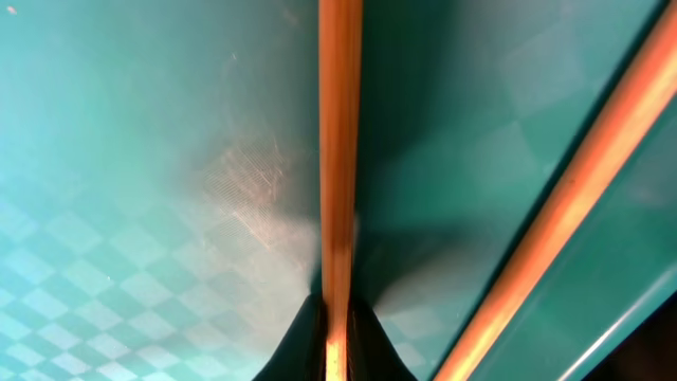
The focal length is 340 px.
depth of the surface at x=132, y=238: 90 mm
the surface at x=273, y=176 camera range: 75 mm
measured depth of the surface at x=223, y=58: 63 mm
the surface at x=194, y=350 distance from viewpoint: 115 mm
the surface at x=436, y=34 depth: 56 mm
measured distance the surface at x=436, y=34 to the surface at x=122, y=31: 57 mm
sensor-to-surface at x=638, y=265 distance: 76 mm
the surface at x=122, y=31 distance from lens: 63 mm
